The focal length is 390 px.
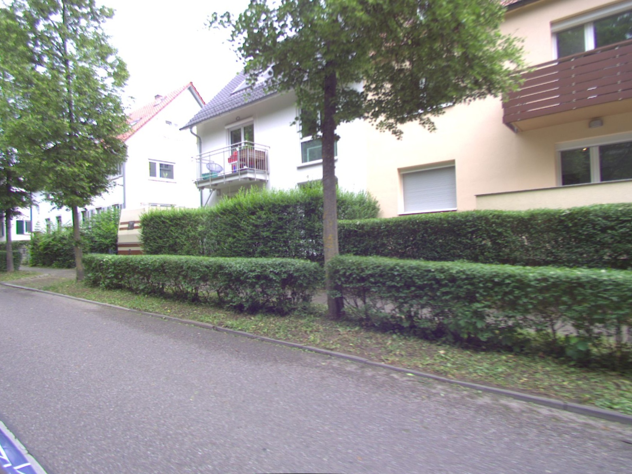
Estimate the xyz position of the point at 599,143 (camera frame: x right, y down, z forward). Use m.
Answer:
(6.52, -2.09, 9.33)

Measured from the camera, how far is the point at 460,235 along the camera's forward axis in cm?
804

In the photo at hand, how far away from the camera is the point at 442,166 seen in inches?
454

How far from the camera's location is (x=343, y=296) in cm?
908

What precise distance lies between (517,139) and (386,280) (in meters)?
6.98

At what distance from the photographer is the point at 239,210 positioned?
1220 cm

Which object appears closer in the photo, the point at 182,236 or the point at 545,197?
the point at 545,197

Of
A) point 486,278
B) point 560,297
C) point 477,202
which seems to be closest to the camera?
point 560,297

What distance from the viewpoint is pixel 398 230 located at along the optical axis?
894cm

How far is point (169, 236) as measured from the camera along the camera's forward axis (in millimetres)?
14612

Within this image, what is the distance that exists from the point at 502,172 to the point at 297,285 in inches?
265

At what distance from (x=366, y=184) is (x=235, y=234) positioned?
14.7 ft

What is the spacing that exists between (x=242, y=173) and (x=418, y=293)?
10.8 m

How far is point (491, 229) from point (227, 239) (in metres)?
7.91

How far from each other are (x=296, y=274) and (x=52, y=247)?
2203 centimetres

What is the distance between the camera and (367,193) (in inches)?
488

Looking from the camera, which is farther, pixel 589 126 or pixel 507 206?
pixel 589 126

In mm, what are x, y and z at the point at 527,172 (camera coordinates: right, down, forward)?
(5247, -1569, 9999)

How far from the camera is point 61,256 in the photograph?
71.3ft

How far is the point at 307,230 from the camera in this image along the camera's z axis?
415 inches

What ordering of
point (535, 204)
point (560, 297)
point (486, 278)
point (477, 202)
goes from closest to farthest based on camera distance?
point (560, 297)
point (486, 278)
point (535, 204)
point (477, 202)

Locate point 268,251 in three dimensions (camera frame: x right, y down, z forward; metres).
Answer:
(-1.40, 0.43, 11.48)

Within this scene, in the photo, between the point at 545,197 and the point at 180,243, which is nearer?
the point at 545,197
